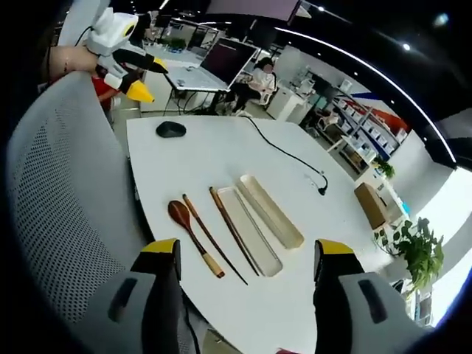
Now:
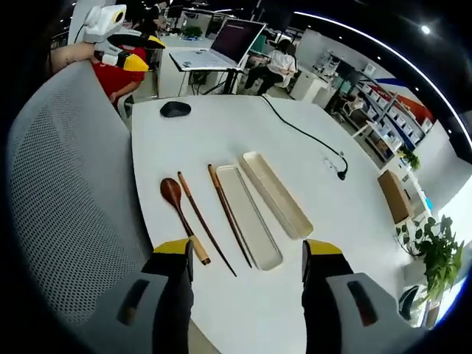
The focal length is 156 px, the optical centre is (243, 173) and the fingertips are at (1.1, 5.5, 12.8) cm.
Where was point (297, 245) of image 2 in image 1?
[293, 253]
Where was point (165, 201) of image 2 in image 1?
[175, 223]
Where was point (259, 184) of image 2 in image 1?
[256, 204]
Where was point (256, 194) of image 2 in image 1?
[254, 213]
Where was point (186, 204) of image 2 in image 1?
[196, 225]
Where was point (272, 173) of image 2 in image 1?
[266, 194]
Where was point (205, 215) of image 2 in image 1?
[213, 234]
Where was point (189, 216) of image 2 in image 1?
[200, 236]
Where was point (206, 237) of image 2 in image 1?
[218, 254]
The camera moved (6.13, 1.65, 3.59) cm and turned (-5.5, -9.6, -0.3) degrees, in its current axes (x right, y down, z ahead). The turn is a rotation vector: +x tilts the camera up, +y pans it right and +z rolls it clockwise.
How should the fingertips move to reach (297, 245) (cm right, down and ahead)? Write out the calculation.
In image 1: (293, 253)
Lens distortion: large, but it has little effect on this depth
Corrected for the turn = (293, 253) rotated by (5.5, 9.6, 0.3) degrees = (320, 240)
Disparity in x = 320 - 297 = 23 px
Pixels from centre = 320 - 243 = 77 px
Depth = (focal length * move right - pixels from centre * move ahead) / disparity = (156 * 6.13 - 77 * 3.59) / 23 = (956.28 - 276.43) / 23 = 679.85 / 23 = 29.6 cm
Right of the camera: about 11.7 cm
Down from the camera: about 15.6 cm
From the fingertips = (right, down, depth) - fingertips = (11.7, 15.6, 29.6) - (1.1, 5.5, 12.8) = (10.6, 10.1, 16.8) cm
Between the fingers? no
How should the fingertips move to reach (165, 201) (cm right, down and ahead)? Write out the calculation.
In image 1: (175, 223)
Lens distortion: small
Corrected for the turn = (175, 223) rotated by (5.5, 9.6, 0.3) degrees = (205, 204)
Disparity in x = 205 - 165 = 40 px
Pixels from centre = 205 - 243 = -38 px
Depth = (focal length * move right - pixels from centre * move ahead) / disparity = (156 * 6.13 - (-38) * 3.59) / 40 = (956.28 - (-136.42)) / 40 = 1092.7 / 40 = 27.3 cm
Right of the camera: about -15.2 cm
Down from the camera: about 5.6 cm
From the fingertips = (right, down, depth) - fingertips = (-15.2, 5.6, 27.3) - (1.1, 5.5, 12.8) = (-16.3, 0.1, 14.5) cm
Between the fingers? no
